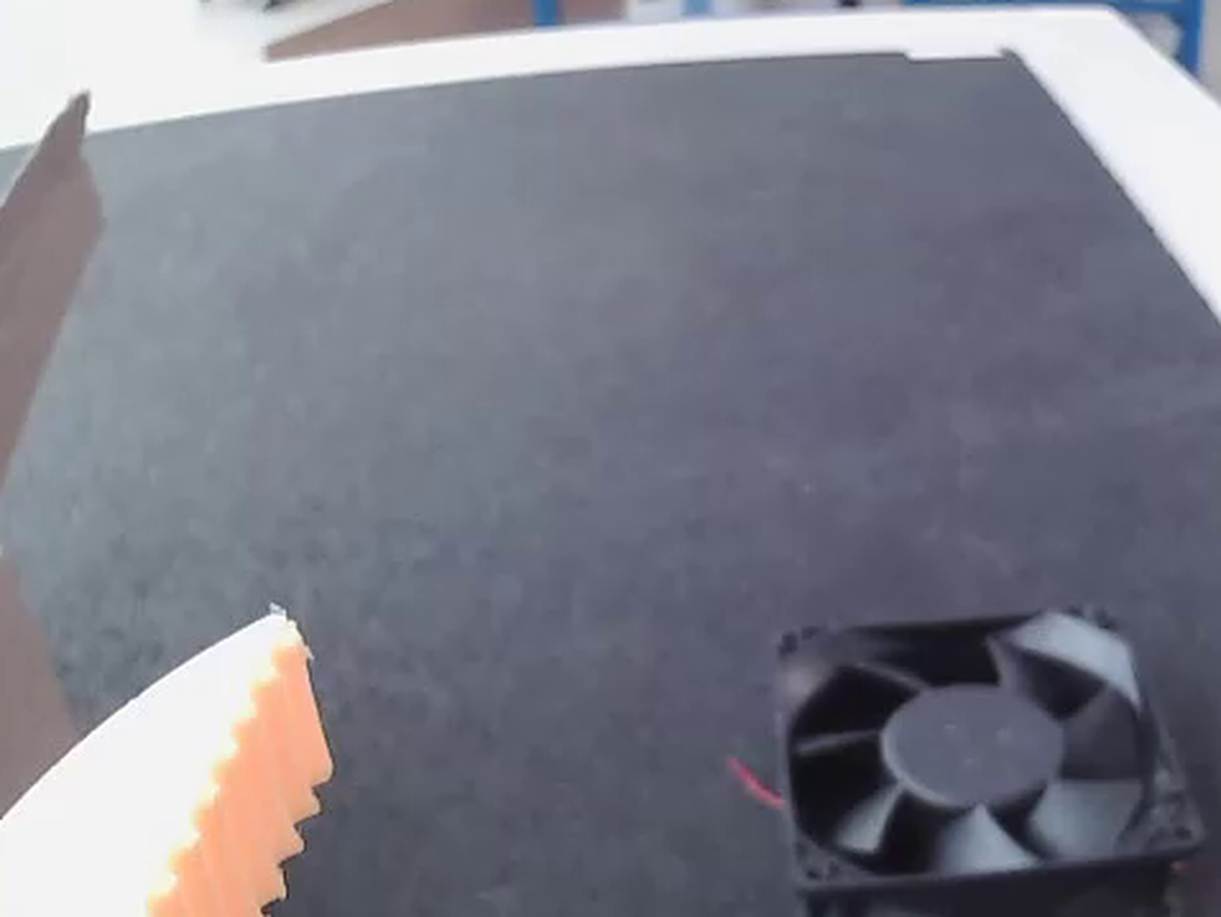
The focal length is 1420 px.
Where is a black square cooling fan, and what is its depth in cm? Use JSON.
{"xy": [987, 775], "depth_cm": 31.9}
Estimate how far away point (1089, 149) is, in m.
0.782
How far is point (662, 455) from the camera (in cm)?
50.2
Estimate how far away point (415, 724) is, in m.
0.378
